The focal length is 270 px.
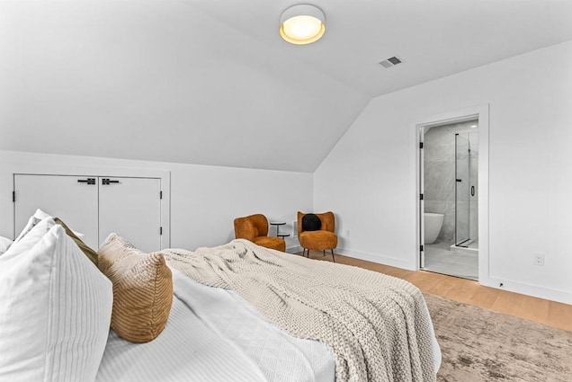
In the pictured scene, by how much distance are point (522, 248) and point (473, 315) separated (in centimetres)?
119

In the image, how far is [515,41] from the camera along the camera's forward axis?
2.72 metres

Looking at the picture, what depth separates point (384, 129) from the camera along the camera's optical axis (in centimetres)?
415

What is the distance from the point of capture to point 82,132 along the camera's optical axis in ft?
8.59

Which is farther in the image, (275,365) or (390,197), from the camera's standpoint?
(390,197)

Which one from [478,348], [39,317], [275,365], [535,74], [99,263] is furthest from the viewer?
[535,74]

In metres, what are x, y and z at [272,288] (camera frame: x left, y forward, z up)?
(0.07, 1.41, -0.50)

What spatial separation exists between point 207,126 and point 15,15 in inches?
67.9

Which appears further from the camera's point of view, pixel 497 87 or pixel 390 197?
pixel 390 197

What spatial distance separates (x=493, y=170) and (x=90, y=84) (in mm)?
4236

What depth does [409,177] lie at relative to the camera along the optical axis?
3.85 meters

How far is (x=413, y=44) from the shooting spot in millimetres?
2738

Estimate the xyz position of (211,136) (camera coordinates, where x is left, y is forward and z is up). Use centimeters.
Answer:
(93, 339, 68)

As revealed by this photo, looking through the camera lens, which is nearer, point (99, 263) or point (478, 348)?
point (99, 263)

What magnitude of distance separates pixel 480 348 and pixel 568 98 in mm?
2638

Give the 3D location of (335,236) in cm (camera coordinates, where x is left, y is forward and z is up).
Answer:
(-74, 405, -68)

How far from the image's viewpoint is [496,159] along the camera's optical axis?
10.4 ft

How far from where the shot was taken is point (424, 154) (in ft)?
12.9

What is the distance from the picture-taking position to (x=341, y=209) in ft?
15.4

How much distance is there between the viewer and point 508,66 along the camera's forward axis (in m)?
3.06

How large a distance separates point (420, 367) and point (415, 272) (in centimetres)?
276

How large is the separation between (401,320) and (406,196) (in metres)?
2.99

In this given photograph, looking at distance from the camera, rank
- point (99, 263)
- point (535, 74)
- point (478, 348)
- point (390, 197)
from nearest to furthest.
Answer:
point (99, 263), point (478, 348), point (535, 74), point (390, 197)
